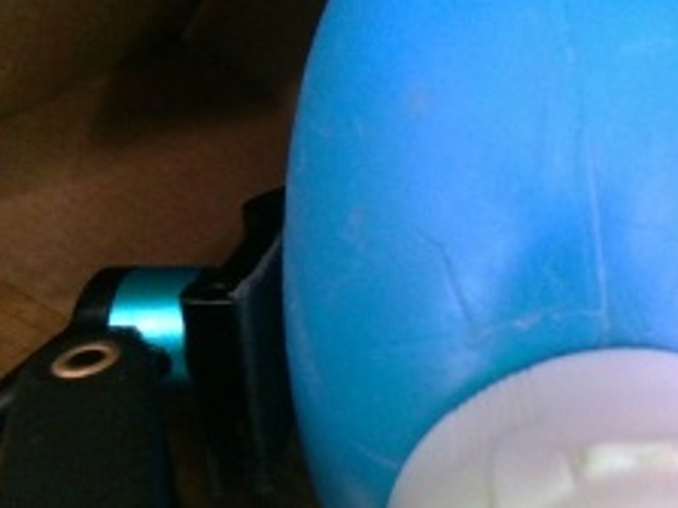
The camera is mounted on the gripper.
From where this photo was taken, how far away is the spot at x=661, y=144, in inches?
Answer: 2.4 inches
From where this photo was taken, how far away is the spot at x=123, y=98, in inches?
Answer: 6.1 inches
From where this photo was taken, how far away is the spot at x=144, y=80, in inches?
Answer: 6.6 inches
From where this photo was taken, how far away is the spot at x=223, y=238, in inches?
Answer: 5.4 inches
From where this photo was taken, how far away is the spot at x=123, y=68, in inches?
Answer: 6.6 inches
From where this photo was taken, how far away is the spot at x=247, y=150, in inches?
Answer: 6.9 inches
